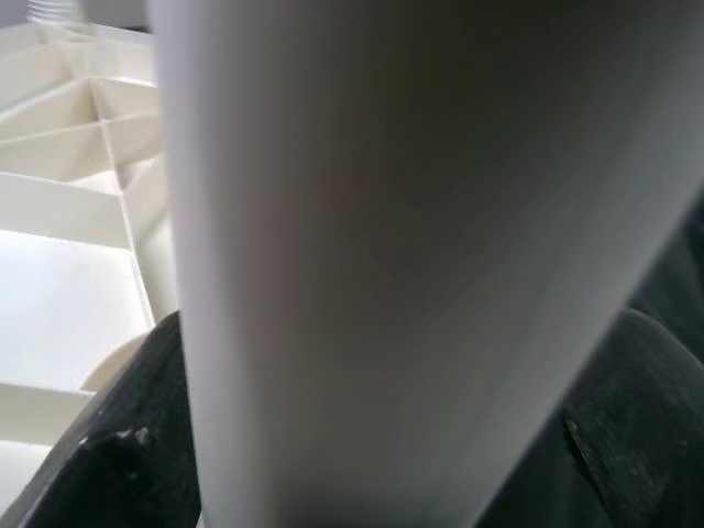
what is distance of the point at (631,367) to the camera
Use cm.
The point at (631,367) sits about 6.6cm away.

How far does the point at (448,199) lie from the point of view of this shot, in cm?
5.2cm or so.

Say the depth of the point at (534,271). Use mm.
Looks like 60mm.

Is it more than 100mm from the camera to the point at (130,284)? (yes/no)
yes

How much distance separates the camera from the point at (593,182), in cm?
6.3cm, roughly.

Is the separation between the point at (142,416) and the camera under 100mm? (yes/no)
yes

